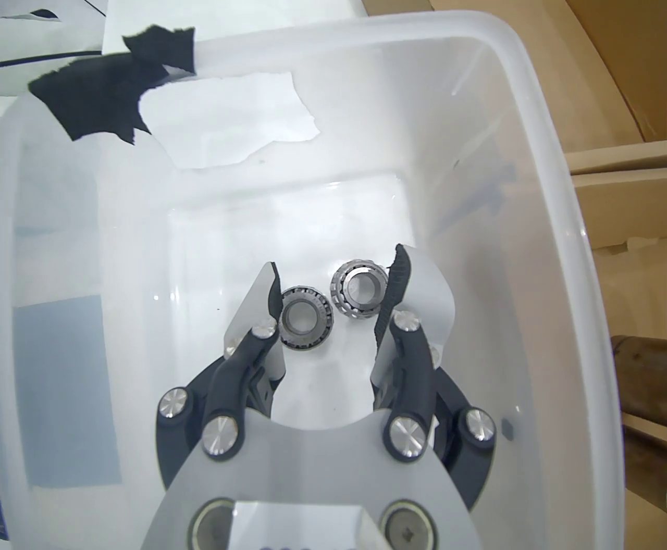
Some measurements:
1. Pick the nearer of the point at (x=417, y=351) and the point at (x=129, y=333).
The point at (x=417, y=351).
2. Depth ordering question: the point at (x=298, y=290) in front of the point at (x=511, y=135) relative to the camera? True or false?
False.
3. How far do you reckon the point at (x=129, y=333) is from the bin at (x=541, y=155)?
9.3 inches.
4. please estimate depth for the bin at (x=541, y=155)
2.9 inches.
5. What's the camera's distance to the point at (x=567, y=433)?
2.9 inches.
6. Camera distance of the point at (x=392, y=128)?
5.3 inches.
7. What is the distance between the point at (x=511, y=135) and the point at (x=417, y=351), measured point to point?
3.2 inches.
